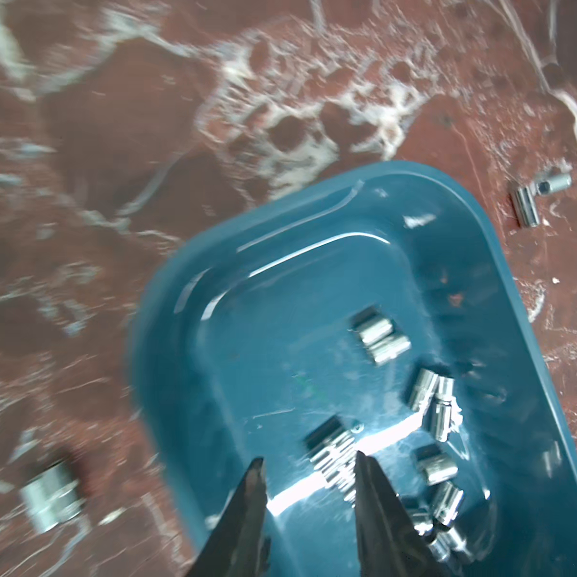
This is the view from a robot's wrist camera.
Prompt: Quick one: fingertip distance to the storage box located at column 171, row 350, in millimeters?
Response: 89 millimeters

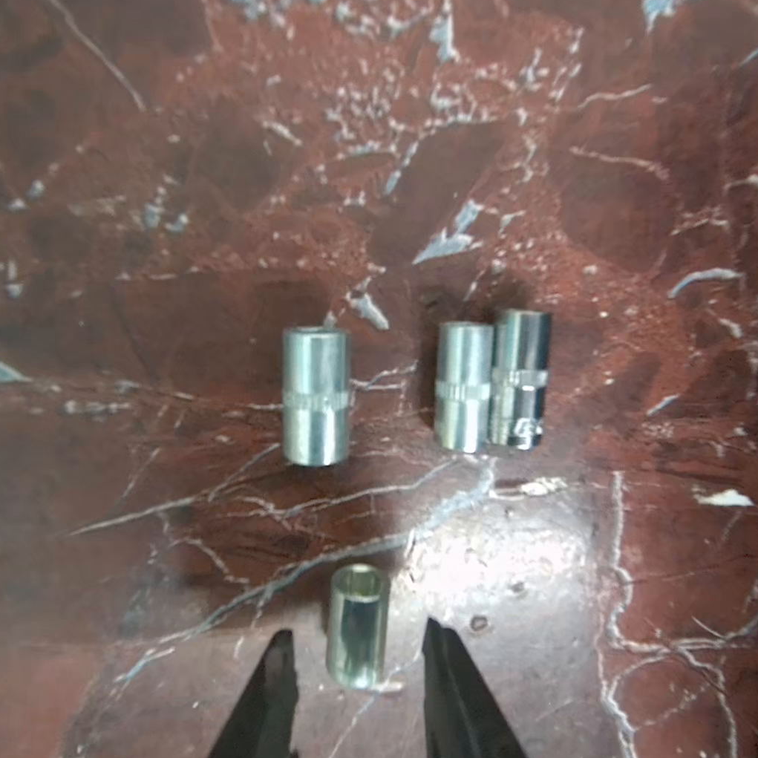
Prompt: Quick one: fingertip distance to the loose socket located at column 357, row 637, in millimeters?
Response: 6 millimeters

